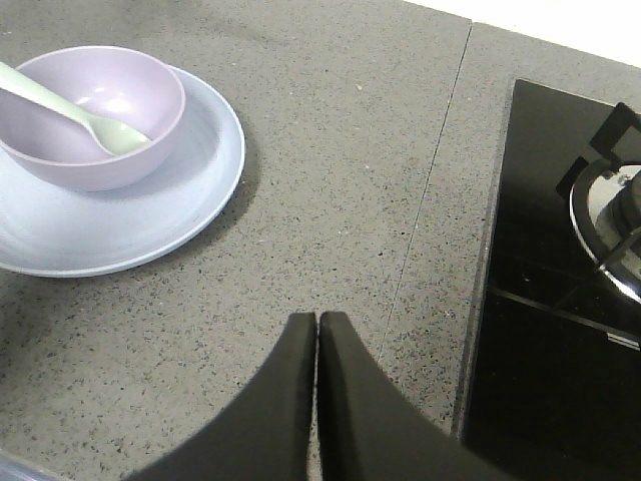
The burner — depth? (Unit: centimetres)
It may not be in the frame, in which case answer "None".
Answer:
About 41.4 centimetres
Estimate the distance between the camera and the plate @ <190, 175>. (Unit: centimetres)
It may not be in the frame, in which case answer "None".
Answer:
About 39.5 centimetres
